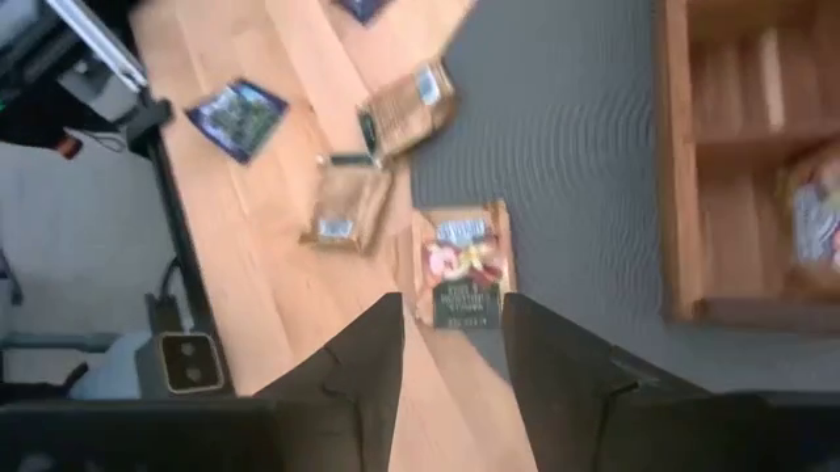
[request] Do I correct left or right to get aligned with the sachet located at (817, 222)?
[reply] right
